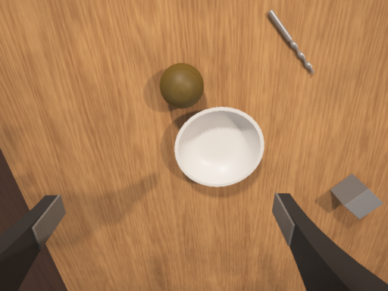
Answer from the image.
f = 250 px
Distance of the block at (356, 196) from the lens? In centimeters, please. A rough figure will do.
23
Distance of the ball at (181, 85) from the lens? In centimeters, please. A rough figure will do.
17
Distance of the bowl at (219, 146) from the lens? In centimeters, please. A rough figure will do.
23
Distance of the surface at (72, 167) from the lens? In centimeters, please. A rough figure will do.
24
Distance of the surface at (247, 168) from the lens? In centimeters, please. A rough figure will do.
22
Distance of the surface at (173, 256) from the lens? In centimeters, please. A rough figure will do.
30
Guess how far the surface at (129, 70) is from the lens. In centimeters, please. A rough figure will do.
20
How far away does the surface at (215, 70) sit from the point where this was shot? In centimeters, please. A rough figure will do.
20
